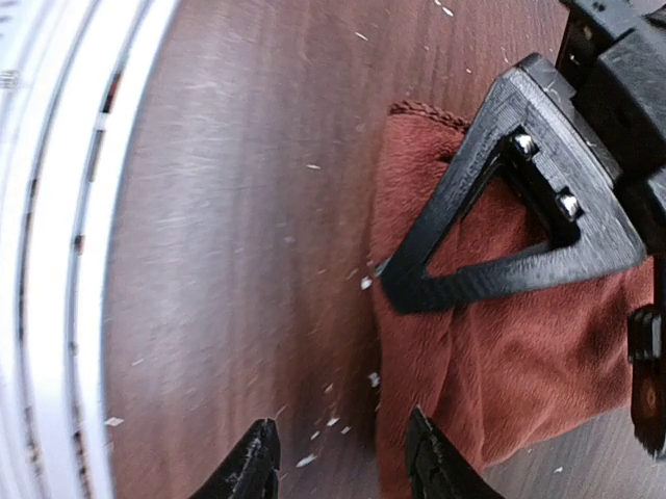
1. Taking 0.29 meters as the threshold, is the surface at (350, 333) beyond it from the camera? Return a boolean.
false
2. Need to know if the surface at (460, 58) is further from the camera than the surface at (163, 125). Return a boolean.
true
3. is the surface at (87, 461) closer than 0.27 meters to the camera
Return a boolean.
true
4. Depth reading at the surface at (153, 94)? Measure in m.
0.121 meters
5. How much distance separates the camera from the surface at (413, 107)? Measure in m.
0.121 meters
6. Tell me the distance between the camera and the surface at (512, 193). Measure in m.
0.133 meters
